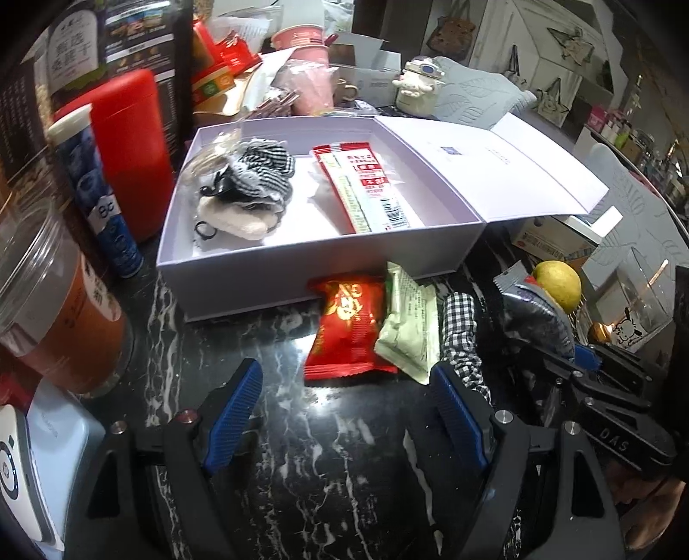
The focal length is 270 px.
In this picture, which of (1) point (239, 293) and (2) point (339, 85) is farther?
(2) point (339, 85)

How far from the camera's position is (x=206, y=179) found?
0.168m

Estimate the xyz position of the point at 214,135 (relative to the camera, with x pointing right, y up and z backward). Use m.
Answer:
(-0.150, 0.182, -0.242)

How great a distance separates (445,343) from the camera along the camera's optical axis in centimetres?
16.5

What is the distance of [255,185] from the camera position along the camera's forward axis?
17.2 centimetres

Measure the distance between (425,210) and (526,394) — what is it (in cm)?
19.2

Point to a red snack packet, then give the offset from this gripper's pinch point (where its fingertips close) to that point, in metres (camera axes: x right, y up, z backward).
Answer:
(349,328), offset (0.004, 0.014, -0.015)

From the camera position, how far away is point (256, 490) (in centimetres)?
10.9

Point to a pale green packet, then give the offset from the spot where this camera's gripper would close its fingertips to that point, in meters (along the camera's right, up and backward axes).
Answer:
(409, 328), offset (0.040, 0.013, -0.025)

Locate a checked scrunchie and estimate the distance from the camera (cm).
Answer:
(461,336), 16.1 cm

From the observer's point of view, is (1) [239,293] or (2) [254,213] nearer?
(1) [239,293]

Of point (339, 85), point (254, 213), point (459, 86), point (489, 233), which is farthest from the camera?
point (459, 86)

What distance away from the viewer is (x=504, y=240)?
272 mm

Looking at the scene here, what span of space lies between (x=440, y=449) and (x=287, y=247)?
0.152 m

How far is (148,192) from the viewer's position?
171 millimetres

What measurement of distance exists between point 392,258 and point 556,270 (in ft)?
0.521

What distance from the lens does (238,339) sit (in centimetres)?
16.2

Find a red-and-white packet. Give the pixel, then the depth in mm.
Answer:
(365, 185), 220 mm

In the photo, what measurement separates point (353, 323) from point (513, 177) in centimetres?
24.6

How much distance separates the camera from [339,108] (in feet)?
1.350

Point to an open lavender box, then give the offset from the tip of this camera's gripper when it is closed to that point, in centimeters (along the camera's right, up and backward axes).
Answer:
[240,284], offset (-6.1, 3.9, -1.9)

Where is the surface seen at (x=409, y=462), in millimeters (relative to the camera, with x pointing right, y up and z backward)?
(39, -101, -129)

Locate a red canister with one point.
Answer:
(129, 150)
